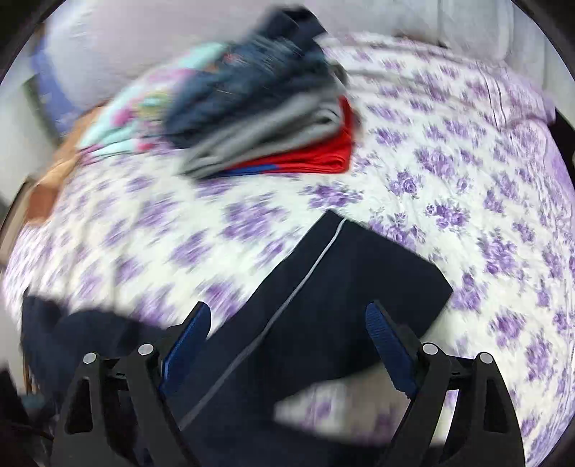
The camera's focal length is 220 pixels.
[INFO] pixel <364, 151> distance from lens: 0.305 m
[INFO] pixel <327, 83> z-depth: 0.193 m
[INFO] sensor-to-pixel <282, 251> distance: 0.240 m
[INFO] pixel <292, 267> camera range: 0.222 m
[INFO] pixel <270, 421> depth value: 0.151 m
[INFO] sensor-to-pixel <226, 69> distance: 0.214 m
